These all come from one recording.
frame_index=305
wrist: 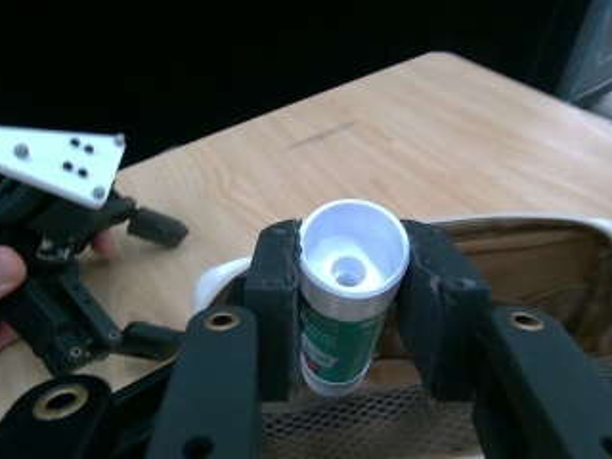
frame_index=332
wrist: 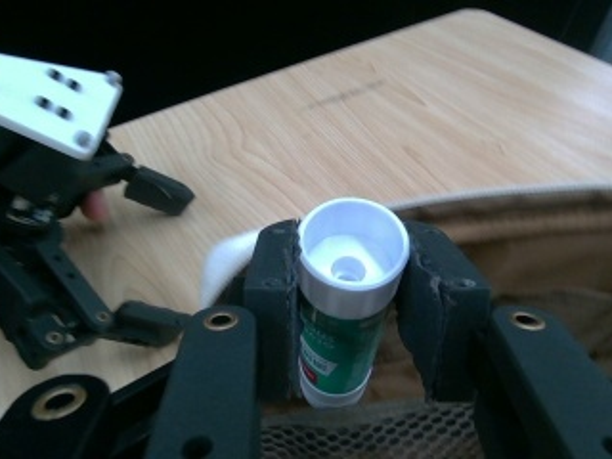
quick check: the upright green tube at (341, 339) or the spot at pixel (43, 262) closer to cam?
The upright green tube at (341, 339)

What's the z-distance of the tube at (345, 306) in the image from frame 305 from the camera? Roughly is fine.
Roughly 4 in

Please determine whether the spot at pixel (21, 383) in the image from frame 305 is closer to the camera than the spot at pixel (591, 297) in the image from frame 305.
No

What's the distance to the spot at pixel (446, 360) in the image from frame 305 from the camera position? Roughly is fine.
Roughly 3 in

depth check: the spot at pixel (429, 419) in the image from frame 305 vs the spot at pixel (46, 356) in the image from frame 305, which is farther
The spot at pixel (46, 356) in the image from frame 305

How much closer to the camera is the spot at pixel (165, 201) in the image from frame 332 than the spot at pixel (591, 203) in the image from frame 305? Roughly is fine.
2 in

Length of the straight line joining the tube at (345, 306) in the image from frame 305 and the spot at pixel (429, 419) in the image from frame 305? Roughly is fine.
Roughly 4 in

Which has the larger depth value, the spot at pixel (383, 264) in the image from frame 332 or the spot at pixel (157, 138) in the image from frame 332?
The spot at pixel (157, 138) in the image from frame 332

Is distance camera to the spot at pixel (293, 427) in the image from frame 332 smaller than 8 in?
Yes

